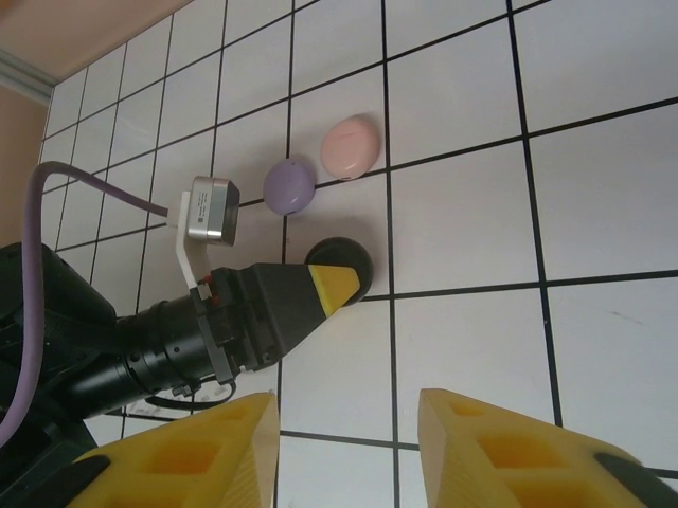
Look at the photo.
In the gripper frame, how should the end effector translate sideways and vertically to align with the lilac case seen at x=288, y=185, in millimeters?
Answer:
45 millimeters left; 30 millimeters down
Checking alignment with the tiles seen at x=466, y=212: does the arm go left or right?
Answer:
right
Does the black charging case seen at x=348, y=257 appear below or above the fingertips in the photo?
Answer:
above
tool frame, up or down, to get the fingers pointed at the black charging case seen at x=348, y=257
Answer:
down
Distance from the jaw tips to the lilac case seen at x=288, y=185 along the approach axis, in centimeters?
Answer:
27.3 centimeters
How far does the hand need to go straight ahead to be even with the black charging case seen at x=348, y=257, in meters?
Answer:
0.191 meters
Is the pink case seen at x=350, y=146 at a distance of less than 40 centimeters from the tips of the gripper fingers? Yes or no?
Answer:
yes
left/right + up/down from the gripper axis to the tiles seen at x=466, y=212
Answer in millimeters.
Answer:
85 millimeters right; 27 millimeters down
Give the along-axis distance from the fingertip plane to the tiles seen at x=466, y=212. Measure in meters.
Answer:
0.204 meters
